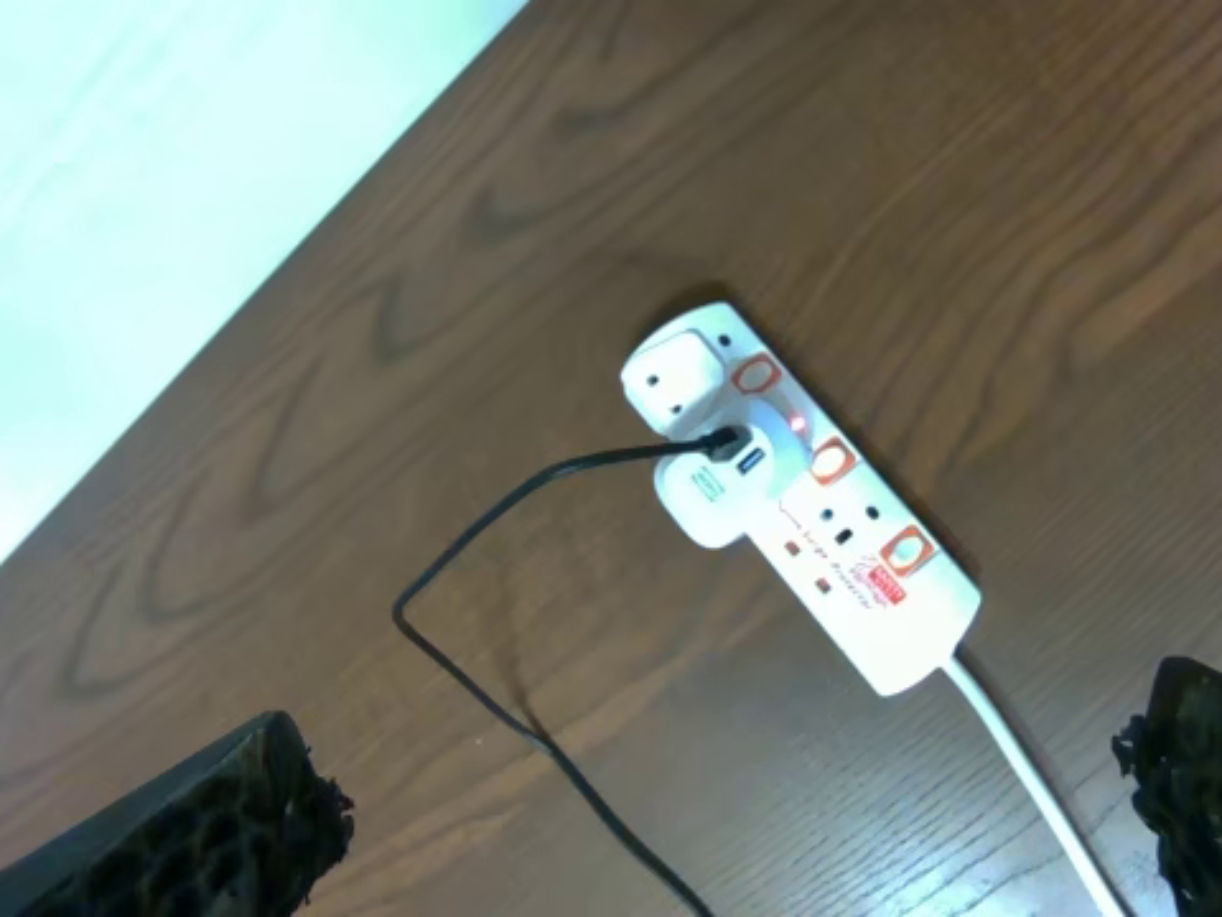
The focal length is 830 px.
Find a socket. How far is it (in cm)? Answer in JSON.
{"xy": [871, 574], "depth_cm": 38.2}
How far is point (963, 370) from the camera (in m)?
0.40
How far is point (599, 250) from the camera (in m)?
0.45
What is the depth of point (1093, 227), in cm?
38.5
